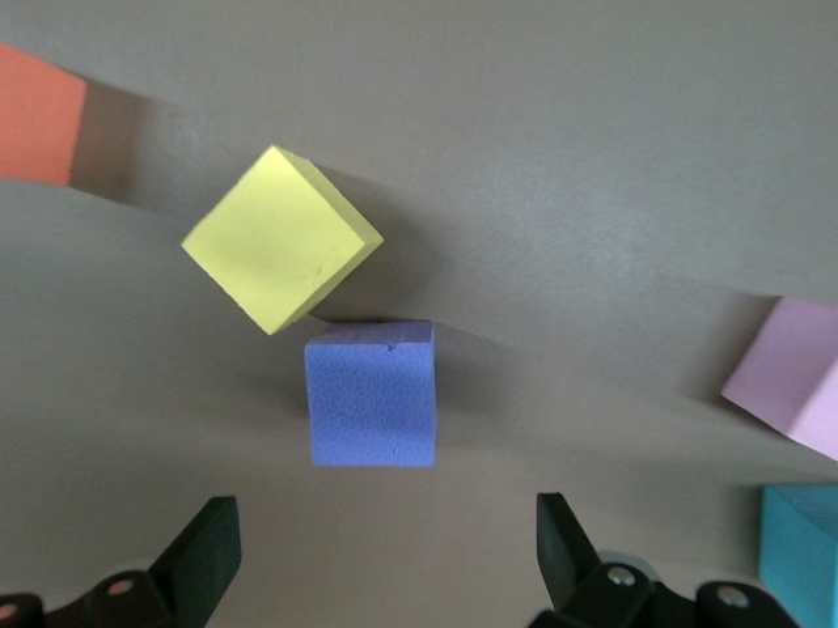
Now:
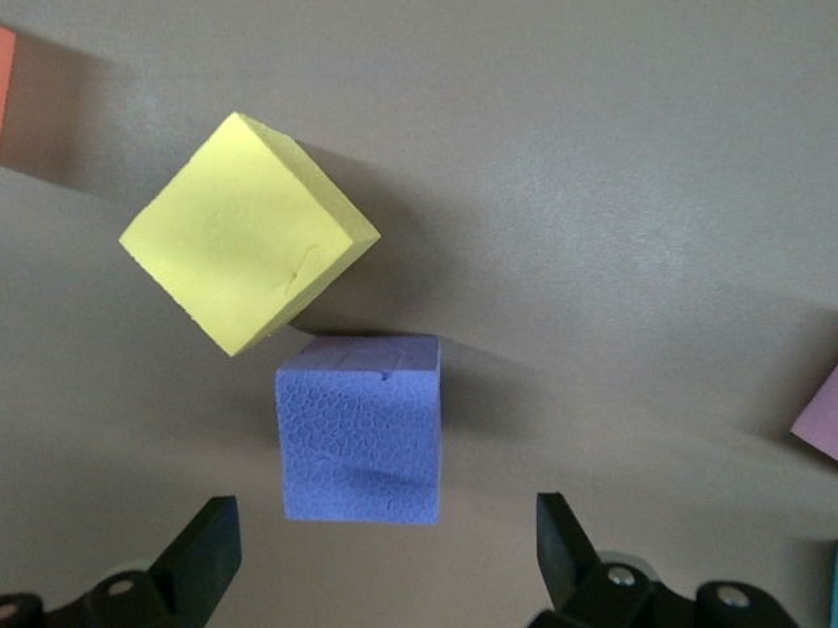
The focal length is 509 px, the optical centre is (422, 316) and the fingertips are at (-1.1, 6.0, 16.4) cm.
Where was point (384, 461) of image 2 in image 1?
[390, 415]
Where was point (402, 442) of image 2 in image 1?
[405, 400]
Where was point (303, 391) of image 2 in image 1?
[326, 361]
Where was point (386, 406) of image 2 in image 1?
[391, 371]
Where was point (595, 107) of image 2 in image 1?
[554, 134]
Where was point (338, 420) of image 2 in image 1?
[354, 383]
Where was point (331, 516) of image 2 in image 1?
[349, 461]
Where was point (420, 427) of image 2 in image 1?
[419, 387]
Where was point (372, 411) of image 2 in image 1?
[381, 375]
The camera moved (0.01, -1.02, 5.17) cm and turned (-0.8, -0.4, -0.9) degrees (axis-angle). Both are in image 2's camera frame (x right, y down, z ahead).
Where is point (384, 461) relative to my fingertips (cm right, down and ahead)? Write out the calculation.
In image 1: (390, 415)
Lens distortion: small
Corrected for the turn = (390, 415) rotated by (0.8, 0.4, 0.9) degrees = (392, 407)
Shift in y = 407 − 461 = -54 px
Pixels from centre = 407 − 316 = 91 px
Depth = (focal length × move down − pixels from centre × move ahead) / shift = (509 × (-1.02) − 91 × 5.17) / (-54) = (-519.18 − 470.47) / (-54) = -989.65 / (-54) = 18.3 cm
Right of the camera = (x − centre x) × depth / focal length = (384 − 422) × 18.3 / 509 = -1.4 cm
Down from the camera = (y − centre y) × depth / focal length = (461 − 316) × 18.3 / 509 = 5.2 cm
Offset = (right, down, depth) − fingertips = (-1.4, 5.2, 18.3) − (-1.1, 6.0, 16.4) = (-0.3, -0.8, 1.9) cm
Between the fingers? no
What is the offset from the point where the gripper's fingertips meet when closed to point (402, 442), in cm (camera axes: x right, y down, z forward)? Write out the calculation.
In image 1: (405, 400)
Lens distortion: small
Corrected for the turn = (405, 400) rotated by (0.8, 0.4, 0.9) degrees = (407, 392)
Shift in y = 392 − 442 = -50 px
Pixels from centre = 392 − 316 = 76 px
Depth = (focal length × move down − pixels from centre × move ahead) / shift = (509 × (-1.02) − 76 × 5.17) / (-50) = (-519.18 − 392.92) / (-50) = -912.1 / (-50) = 18.2 cm
Right of the camera = (x − centre x) × depth / focal length = (402 − 422) × 18.2 / 509 = -0.7 cm
Down from the camera = (y − centre y) × depth / focal length = (442 − 316) × 18.2 / 509 = 4.5 cm
Offset = (right, down, depth) − fingertips = (-0.7, 4.5, 18.2) − (-1.1, 6.0, 16.4) = (0.4, -1.5, 1.8) cm
Between the fingers? no
